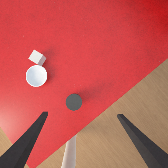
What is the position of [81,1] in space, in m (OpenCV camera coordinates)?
(-0.012, -0.338, 0.398)

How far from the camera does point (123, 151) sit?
128.2 centimetres

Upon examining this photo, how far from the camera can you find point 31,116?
1.153 feet

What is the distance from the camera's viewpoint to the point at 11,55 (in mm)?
362

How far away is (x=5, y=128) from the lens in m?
0.341

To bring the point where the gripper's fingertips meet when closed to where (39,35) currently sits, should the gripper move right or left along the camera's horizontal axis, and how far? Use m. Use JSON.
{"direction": "left", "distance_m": 0.180}

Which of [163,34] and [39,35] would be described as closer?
[39,35]

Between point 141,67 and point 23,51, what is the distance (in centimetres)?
47.1

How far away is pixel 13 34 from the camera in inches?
14.51

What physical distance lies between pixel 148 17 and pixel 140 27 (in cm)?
5.5

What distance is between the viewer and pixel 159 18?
16.30 inches

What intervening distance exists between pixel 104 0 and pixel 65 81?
364 mm

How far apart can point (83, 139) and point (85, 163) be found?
0.967 feet

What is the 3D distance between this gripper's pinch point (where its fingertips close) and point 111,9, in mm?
453

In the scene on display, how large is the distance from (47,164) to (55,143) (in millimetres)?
1230

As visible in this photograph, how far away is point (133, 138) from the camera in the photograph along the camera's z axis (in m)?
0.096

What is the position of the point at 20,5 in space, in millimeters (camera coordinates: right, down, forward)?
(-264, -327, 379)

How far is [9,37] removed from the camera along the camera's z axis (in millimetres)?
367

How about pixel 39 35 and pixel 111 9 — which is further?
pixel 111 9

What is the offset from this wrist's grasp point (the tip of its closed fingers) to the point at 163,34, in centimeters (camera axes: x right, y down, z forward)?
(31.0, -23.4, 28.3)

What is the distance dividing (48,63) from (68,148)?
697 mm

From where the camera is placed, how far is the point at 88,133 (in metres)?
1.267

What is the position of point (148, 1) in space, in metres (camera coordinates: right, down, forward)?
(0.259, -0.334, 0.417)
